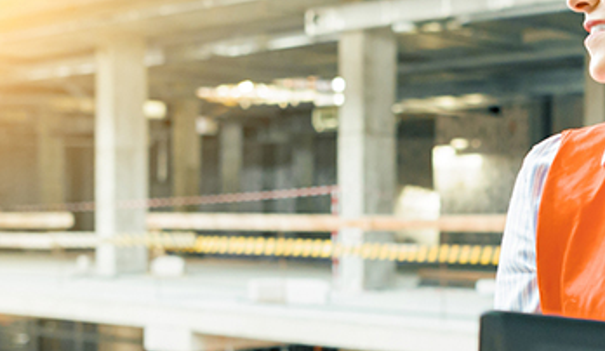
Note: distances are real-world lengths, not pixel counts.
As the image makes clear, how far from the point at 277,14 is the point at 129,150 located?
4017 mm

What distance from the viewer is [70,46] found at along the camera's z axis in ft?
60.5

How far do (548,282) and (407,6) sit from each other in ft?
33.4

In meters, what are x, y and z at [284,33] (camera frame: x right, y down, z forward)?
(-0.27, -2.33, 14.86)

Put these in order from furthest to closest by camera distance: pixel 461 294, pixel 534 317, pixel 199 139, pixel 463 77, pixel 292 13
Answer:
pixel 199 139, pixel 463 77, pixel 292 13, pixel 461 294, pixel 534 317

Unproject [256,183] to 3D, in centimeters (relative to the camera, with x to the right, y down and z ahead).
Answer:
(-137, 25, 2789)

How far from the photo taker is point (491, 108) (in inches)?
849

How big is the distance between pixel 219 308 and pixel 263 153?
17288 mm

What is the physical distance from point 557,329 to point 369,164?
37.5 feet

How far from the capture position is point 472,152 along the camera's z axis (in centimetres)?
2215

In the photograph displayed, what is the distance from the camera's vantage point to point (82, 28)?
1553 centimetres

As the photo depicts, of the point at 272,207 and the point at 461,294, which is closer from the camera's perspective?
the point at 461,294

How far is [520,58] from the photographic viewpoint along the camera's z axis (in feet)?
50.7

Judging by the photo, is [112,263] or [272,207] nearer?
[112,263]

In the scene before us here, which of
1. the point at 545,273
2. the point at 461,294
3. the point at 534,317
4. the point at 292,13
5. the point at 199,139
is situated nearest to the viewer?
the point at 534,317

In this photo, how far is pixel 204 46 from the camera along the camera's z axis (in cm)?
1573

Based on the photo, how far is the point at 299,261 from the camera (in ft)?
80.2

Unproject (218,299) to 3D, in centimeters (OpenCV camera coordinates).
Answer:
(-104, 157, 1146)

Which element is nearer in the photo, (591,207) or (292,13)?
(591,207)

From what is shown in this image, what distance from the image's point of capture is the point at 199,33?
16.1m

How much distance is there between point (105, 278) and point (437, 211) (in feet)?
33.2

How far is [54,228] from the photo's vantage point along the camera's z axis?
28162 mm

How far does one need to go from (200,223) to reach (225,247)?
4.79ft
